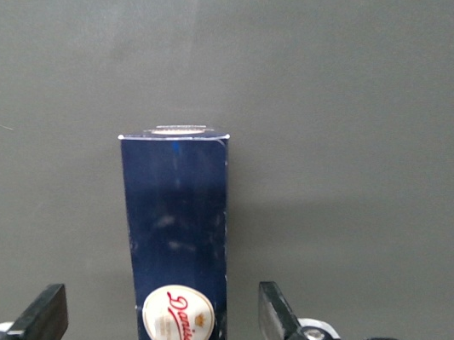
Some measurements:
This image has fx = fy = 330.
What is the cookie box at (x=177, y=248)'s position relative to the fingertips, in the tool frame, in millimeters? Number only. Positive means right and up and forward.
Answer:
10, 39, -52
